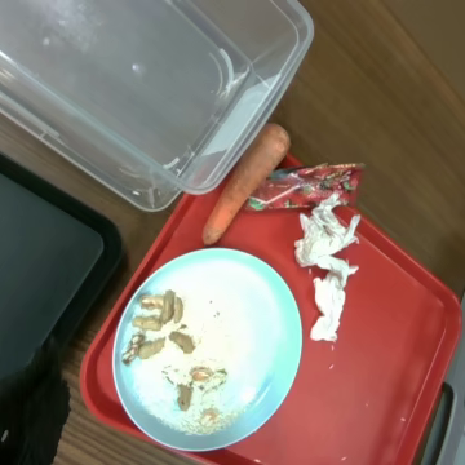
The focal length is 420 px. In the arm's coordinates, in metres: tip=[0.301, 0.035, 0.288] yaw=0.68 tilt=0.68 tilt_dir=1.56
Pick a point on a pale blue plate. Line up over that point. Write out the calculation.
Pale blue plate: at (207, 266)
Going straight down, the gripper lands at: (106, 287)
Error right in the image ≈ 0.090 m
Error up in the image ≈ 0.017 m
Image right, in the arm's axes = (cos(yaw), sin(yaw)) = (cos(0.68), sin(0.68)) = (0.778, 0.629)
Image up, in the arm's axes = (-sin(yaw), cos(yaw)) = (-0.629, 0.778)
Move = error right × image right + error up × image up = 0.090 × (0.778, 0.629) + 0.017 × (-0.629, 0.778) = (0.059, 0.070) m
New position = tip + move = (0.301, 0.035) + (0.059, 0.070) = (0.360, 0.105) m
Distance to move = √(0.059² + 0.070²) = 0.092 m
Lined up before the move (within 0.02 m)? 0.092 ≥ 0.02, so no
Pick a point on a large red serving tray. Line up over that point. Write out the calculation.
Large red serving tray: at (350, 419)
Going straight down, the gripper lands at: (106, 287)
Error right in the image ≈ 0.271 m
Error up in the image ≈ -0.158 m
Image right, in the arm's axes = (cos(yaw), sin(yaw)) = (cos(0.68), sin(0.68)) = (0.778, 0.629)
Image up, in the arm's axes = (-sin(yaw), cos(yaw)) = (-0.629, 0.778)
Move = error right × image right + error up × image up = 0.271 × (0.778, 0.629) + (-0.158) × (-0.629, 0.778) = (0.310, 0.048) m
New position = tip + move = (0.301, 0.035) + (0.310, 0.048) = (0.611, 0.083) m
Distance to move = √(0.310² + 0.048²) = 0.314 m
Lined up before the move (within 0.02 m)? 0.314 ≥ 0.02, so no
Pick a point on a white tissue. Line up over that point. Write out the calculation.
White tissue: at (327, 237)
Going straight down, the gripper lands at: (106, 287)
Error right in the image ≈ 0.220 m
Error up in the image ≈ 0.050 m
Image right, in the arm's axes = (cos(yaw), sin(yaw)) = (cos(0.68), sin(0.68)) = (0.778, 0.629)
Image up, in the arm's axes = (-sin(yaw), cos(yaw)) = (-0.629, 0.778)
Move = error right × image right + error up × image up = 0.220 × (0.778, 0.629) + 0.050 × (-0.629, 0.778) = (0.140, 0.177) m
New position = tip + move = (0.301, 0.035) + (0.140, 0.177) = (0.441, 0.212) m
Distance to move = √(0.140² + 0.177²) = 0.226 m
Lined up before the move (within 0.02 m)? 0.226 ≥ 0.02, so no
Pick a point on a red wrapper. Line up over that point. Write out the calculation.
Red wrapper: at (296, 187)
Going straight down, the gripper lands at: (106, 287)
Error right in the image ≈ 0.182 m
Error up in the image ≈ 0.100 m
Image right, in the arm's axes = (cos(yaw), sin(yaw)) = (cos(0.68), sin(0.68)) = (0.778, 0.629)
Image up, in the arm's axes = (-sin(yaw), cos(yaw)) = (-0.629, 0.778)
Move = error right × image right + error up × image up = 0.182 × (0.778, 0.629) + 0.100 × (-0.629, 0.778) = (0.079, 0.192) m
New position = tip + move = (0.301, 0.035) + (0.079, 0.192) = (0.380, 0.227) m
Distance to move = √(0.079² + 0.192²) = 0.208 m
Lined up before the move (within 0.02 m)? 0.208 ≥ 0.02, so no
